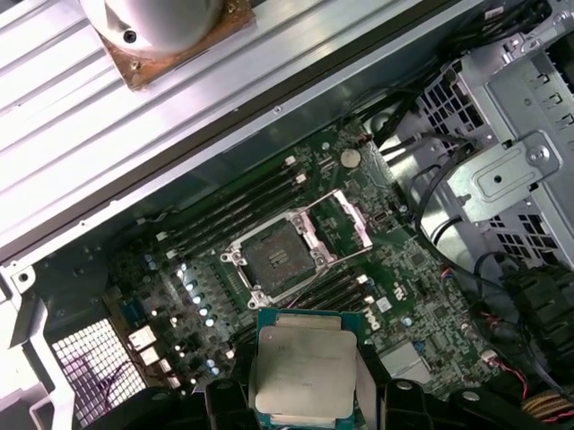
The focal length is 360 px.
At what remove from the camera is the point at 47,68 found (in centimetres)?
38.7

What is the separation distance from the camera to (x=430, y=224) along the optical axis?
372 mm

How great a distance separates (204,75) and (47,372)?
12.11 inches

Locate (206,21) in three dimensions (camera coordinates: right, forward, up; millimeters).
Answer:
(-80, 362, 203)

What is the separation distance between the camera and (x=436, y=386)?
1.172ft

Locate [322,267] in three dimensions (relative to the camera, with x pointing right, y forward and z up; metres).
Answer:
(0.037, 0.357, -0.049)

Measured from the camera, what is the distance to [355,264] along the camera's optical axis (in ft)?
1.181

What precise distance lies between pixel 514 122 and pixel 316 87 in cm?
17.5

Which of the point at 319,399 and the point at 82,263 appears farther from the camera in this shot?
the point at 82,263

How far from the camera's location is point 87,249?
0.970 feet

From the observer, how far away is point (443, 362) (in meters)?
0.358

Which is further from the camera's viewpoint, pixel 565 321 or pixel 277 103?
pixel 565 321

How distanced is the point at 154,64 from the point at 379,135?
251 millimetres

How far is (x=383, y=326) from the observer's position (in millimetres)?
360

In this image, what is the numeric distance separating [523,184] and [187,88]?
333mm

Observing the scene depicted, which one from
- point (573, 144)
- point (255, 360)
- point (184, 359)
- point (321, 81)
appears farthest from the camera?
point (184, 359)

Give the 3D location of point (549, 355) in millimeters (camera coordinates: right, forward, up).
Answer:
(227, 303, -118)

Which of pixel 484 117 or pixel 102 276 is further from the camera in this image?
pixel 102 276

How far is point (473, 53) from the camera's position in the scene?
281 mm

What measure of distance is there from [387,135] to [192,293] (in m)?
0.259

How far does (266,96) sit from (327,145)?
158 millimetres

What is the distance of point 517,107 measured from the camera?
0.913 feet

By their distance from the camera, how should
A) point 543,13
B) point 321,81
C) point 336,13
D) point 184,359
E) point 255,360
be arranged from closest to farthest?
point 255,360 < point 321,81 < point 543,13 < point 184,359 < point 336,13
